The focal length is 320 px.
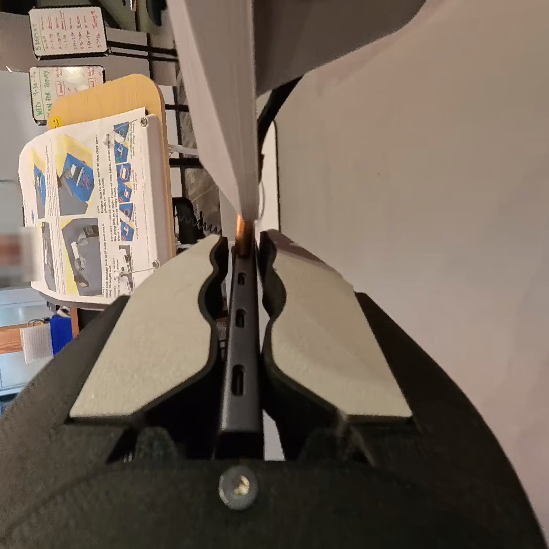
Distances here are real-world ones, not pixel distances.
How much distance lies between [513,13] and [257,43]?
20.1 cm

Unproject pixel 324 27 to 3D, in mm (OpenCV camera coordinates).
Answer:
(11, -56, 73)

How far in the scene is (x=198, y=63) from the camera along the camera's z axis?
65mm

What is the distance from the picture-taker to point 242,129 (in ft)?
0.26

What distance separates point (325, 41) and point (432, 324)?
0.23 m

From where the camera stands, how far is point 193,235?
180.7cm

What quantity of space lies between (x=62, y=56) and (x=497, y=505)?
194.6 centimetres

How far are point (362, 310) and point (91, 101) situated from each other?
1.777 feet

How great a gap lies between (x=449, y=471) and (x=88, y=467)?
0.06 meters

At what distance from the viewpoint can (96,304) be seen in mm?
497

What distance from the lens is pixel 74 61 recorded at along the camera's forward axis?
3.12 m

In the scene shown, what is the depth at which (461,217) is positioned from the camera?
230mm

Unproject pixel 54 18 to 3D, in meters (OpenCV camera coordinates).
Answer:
(-1.022, -1.186, 1.346)

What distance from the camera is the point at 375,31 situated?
76 mm

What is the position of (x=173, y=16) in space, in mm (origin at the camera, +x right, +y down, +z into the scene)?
(-20, -51, 61)

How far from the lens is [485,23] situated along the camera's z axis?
20.1cm

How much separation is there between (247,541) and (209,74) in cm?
8.2

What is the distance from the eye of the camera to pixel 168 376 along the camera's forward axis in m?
0.07
